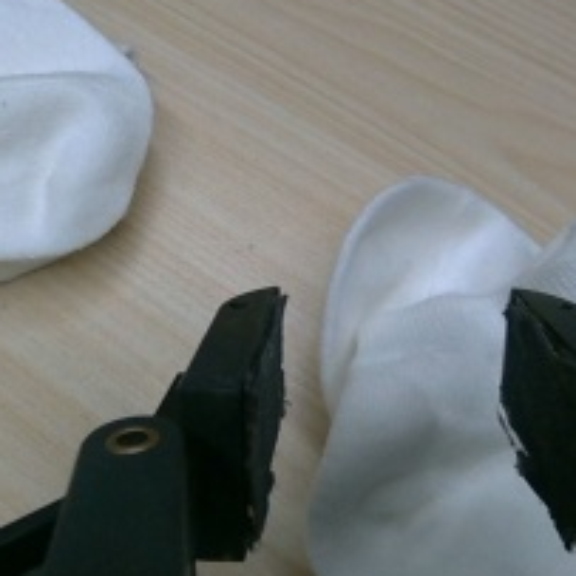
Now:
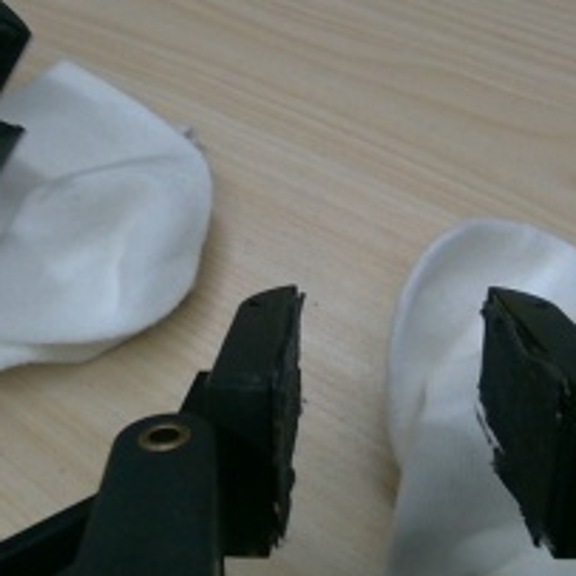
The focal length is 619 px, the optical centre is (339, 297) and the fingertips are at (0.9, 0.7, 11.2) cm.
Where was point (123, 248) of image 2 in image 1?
[53, 165]
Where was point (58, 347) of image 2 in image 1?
out of view
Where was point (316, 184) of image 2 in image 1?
[259, 126]
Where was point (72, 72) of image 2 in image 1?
out of view
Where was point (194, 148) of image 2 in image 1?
[136, 71]
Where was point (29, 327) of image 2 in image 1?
out of view
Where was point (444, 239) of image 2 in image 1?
[386, 195]
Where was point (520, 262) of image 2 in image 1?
[456, 224]
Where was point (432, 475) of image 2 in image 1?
[362, 421]
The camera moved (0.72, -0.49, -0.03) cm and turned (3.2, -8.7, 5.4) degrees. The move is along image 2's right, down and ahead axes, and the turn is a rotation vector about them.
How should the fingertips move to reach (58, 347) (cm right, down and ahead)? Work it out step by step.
Match in image 1: out of view, so can't triangulate
Depth ~ 14.6 cm
Right of the camera = (x - centre x) * depth / focal length = (58 - 339) * 14.6 / 619 = -6.6 cm
Down from the camera = (y - centre y) * depth / focal length = (347 - 297) * 14.6 / 619 = 1.2 cm
Offset = (right, down, depth) - fingertips = (-6.6, 1.2, 14.6) - (0.9, 0.7, 11.2) = (-7.5, 0.5, 3.4) cm
Between the fingers? no
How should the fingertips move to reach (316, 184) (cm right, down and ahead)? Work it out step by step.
Match in image 1: (259, 126)
Lens distortion: small
Corrected for the turn = (259, 126) rotated by (-3.2, 8.7, -5.4) degrees = (340, 168)
Disparity in x = 340 - 316 = 24 px
Pixels from centre = 340 - 339 = 1 px
Depth = (focal length * move right - pixels from centre * move ahead) / disparity = (619 * 0.72 - 1 * (-0.03)) / 24 = (445.68 - (-0.03)) / 24 = 445.71 / 24 = 18.6 cm
Right of the camera = (x - centre x) * depth / focal length = (316 - 339) * 18.6 / 619 = -0.7 cm
Down from the camera = (y - centre y) * depth / focal length = (184 - 297) * 18.6 / 619 = -3.4 cm
Offset = (right, down, depth) - fingertips = (-0.7, -3.4, 18.6) - (0.9, 0.7, 11.2) = (-1.6, -4.1, 7.4) cm
Between the fingers? no
